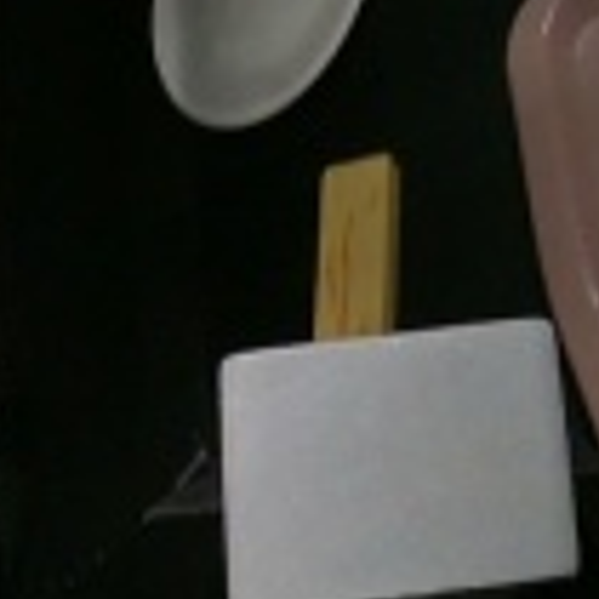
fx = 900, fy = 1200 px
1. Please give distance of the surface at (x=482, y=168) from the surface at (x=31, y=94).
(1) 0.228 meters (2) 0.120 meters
1
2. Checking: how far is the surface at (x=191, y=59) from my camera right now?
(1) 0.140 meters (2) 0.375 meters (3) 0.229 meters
2
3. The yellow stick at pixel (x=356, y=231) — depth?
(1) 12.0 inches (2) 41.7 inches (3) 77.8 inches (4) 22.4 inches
1
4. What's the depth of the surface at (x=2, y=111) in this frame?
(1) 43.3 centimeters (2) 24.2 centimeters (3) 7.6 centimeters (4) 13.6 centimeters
1
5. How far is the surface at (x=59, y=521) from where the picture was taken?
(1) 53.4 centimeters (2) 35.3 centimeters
2
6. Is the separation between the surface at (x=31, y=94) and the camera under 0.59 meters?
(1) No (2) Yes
2
